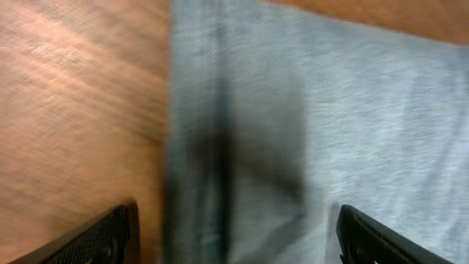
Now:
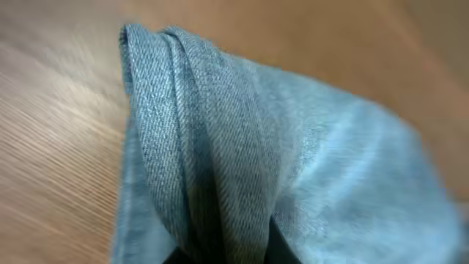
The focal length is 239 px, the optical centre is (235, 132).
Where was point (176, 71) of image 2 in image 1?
moved
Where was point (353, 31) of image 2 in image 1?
out of view
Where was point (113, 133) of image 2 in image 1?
[76, 84]
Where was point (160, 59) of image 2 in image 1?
moved
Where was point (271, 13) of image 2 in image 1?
out of view
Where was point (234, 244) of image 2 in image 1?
moved
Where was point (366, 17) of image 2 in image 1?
out of view
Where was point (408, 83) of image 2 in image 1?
out of view
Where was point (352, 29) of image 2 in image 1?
out of view
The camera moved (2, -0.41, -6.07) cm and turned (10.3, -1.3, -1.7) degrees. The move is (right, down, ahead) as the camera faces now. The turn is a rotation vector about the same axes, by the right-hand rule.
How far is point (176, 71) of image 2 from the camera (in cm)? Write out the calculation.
Match in image 1: it moved, so can't triangulate
Depth ≈ 10.4 cm
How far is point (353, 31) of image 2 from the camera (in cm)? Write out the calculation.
Match in image 1: out of view, so can't triangulate
Depth ≈ 23.8 cm
